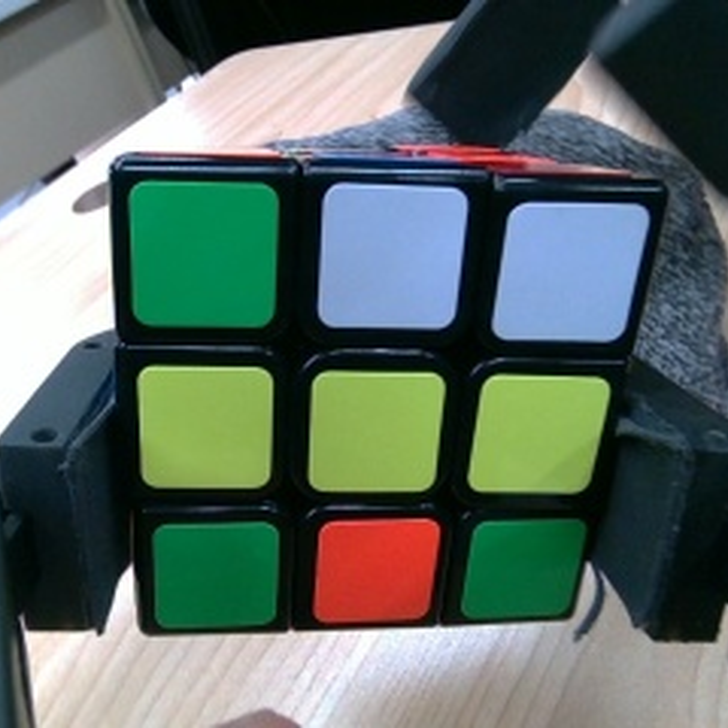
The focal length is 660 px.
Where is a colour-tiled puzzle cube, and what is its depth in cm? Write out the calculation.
Position in the image: (380, 301)
Edge pixels: (116, 395), (619, 382)
Apparent size = √((619 - 116)² + (395 - 382)²) = 503 px
Real size ≈ 6.1 cm
Distance = focal length · real size / apparent size = 660 · 6.1 / 503 = 8.0 cm
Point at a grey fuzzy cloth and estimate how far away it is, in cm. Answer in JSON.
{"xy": [684, 350], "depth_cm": 16.1}
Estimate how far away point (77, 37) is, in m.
1.668
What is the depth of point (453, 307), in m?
0.076
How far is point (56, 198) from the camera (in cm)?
48.3
